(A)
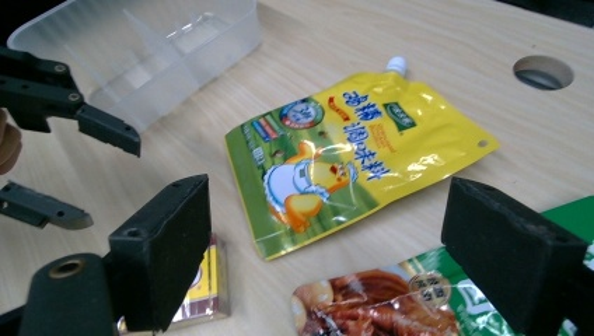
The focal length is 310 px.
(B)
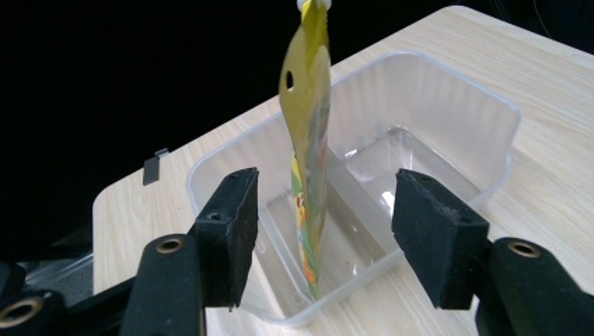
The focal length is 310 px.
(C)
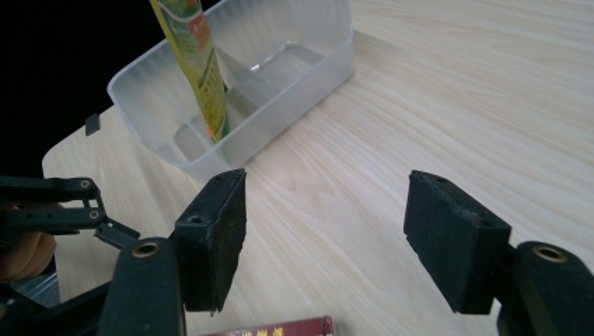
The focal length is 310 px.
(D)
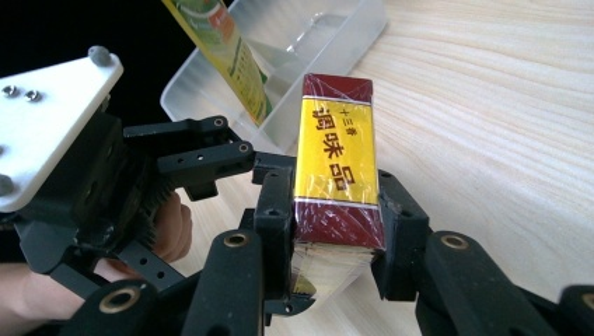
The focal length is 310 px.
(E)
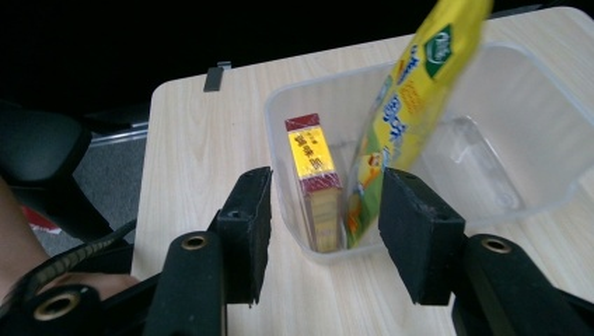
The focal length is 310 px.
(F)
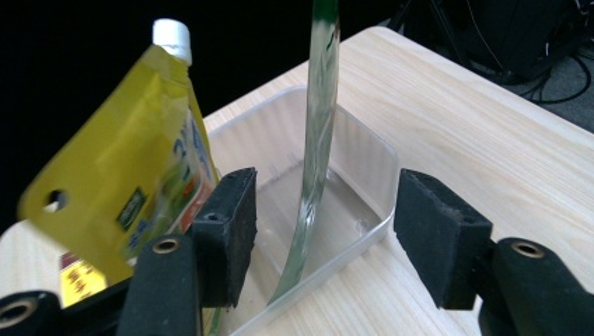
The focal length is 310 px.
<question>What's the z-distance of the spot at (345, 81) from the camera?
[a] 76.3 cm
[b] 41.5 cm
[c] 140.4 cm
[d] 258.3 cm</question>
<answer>[b] 41.5 cm</answer>
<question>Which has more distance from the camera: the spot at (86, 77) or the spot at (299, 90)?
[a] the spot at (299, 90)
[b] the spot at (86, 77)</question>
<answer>[b] the spot at (86, 77)</answer>
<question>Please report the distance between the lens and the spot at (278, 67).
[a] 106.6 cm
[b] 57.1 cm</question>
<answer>[a] 106.6 cm</answer>
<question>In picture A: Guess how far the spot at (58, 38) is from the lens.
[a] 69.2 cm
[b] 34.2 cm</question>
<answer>[b] 34.2 cm</answer>
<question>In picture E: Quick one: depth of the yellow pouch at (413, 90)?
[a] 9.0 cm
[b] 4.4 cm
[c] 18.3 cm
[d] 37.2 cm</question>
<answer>[c] 18.3 cm</answer>
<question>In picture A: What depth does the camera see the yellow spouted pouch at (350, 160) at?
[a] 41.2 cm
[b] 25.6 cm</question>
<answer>[b] 25.6 cm</answer>
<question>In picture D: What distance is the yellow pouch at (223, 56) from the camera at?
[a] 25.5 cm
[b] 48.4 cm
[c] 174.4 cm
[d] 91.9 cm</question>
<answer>[a] 25.5 cm</answer>
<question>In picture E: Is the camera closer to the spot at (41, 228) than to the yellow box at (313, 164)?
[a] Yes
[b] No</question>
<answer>[b] No</answer>
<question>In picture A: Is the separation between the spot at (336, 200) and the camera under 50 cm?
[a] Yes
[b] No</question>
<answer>[a] Yes</answer>
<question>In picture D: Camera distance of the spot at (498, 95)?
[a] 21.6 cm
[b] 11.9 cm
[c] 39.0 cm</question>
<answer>[a] 21.6 cm</answer>
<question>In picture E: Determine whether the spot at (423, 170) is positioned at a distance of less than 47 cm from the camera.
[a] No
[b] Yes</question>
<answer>[b] Yes</answer>
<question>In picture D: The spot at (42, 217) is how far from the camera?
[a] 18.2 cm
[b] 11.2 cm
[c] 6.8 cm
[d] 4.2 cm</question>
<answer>[b] 11.2 cm</answer>
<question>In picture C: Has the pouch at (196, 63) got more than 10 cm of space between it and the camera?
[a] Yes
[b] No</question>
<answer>[a] Yes</answer>
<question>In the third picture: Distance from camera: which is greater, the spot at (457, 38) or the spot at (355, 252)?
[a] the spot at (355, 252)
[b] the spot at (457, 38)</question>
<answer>[b] the spot at (457, 38)</answer>
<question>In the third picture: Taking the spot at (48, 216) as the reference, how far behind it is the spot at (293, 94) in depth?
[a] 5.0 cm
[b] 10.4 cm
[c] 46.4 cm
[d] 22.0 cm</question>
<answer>[b] 10.4 cm</answer>
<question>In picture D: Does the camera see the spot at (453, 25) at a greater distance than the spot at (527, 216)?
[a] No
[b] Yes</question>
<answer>[b] Yes</answer>
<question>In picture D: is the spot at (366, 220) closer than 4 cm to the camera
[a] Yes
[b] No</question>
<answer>[b] No</answer>
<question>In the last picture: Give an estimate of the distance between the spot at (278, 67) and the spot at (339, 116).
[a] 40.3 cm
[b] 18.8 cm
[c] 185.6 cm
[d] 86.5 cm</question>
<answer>[d] 86.5 cm</answer>
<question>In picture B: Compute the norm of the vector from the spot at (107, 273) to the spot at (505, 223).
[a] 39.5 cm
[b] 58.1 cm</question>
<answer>[a] 39.5 cm</answer>
